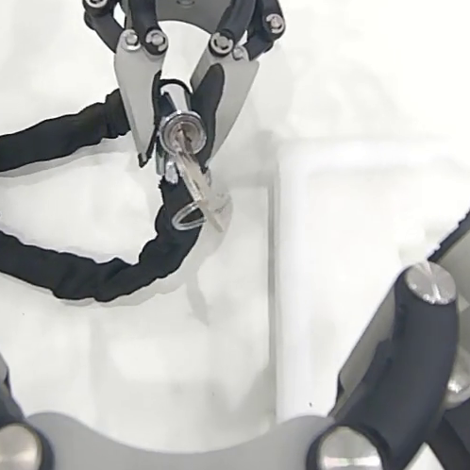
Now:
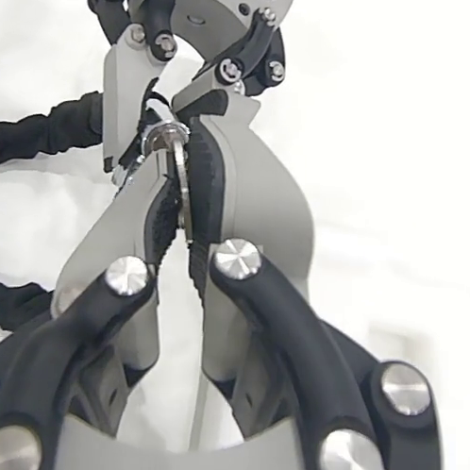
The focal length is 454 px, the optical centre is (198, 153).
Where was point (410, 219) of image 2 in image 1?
[459, 116]
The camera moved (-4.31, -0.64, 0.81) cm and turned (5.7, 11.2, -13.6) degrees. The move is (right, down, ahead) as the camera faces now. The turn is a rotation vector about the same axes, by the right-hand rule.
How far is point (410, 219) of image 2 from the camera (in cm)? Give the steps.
Match in image 1: (459, 116)
Lens distortion: too large to triangulate
Depth ≈ 35.5 cm
